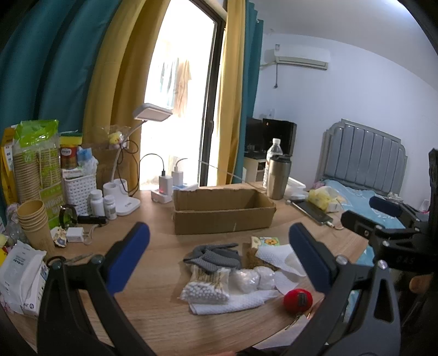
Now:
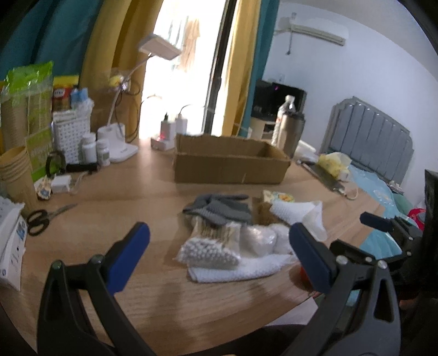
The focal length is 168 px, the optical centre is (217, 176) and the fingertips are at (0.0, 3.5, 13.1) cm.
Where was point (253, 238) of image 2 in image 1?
[240, 280]
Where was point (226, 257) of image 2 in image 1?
[218, 295]
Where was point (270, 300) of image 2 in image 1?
[256, 326]
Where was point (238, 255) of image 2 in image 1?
[227, 294]
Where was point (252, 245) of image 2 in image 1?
[239, 285]
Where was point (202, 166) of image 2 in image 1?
[197, 221]
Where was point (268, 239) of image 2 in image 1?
[252, 280]
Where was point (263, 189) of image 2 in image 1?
[252, 235]
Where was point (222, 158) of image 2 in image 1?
[214, 213]
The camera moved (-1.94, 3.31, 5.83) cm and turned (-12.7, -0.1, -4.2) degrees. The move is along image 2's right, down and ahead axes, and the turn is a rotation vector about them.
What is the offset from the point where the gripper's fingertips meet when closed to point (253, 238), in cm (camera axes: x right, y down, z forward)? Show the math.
Match in image 1: (240, 280)
Lens distortion: large, but it mostly cancels out here
Without the rotation = (240, 280) rotated by (12.7, 0.1, 4.2) degrees = (232, 235)
Parallax in x = 232 − 253 = -21 px
Pixels from centre = 232 − 217 = 15 px
Depth = (focal length × move right − pixels from centre × move ahead) / parallax = (168 × (-1.94) − 15 × 5.83) / (-21) = (-325.92 − 87.45) / (-21) = -413.37 / (-21) = 19.7 cm
Right of the camera ≈ 4.5 cm
Down from the camera ≈ 7.7 cm
Offset = (right, down, depth) − fingertips = (4.5, 7.7, 19.7) − (0.0, 3.5, 13.1) = (4.5, 4.2, 6.6) cm
Between the fingers? no
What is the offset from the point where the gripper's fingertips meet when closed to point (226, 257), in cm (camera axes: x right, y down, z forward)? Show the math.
Match in image 1: (218, 295)
Lens distortion: too large to triangulate
Estimated depth ≈ 17.1 cm
Right of the camera ≈ 0.9 cm
Down from the camera ≈ 8.9 cm
Offset = (right, down, depth) − fingertips = (0.9, 8.9, 17.1) − (0.0, 3.5, 13.1) = (0.9, 5.4, 4.0) cm
Between the fingers? no
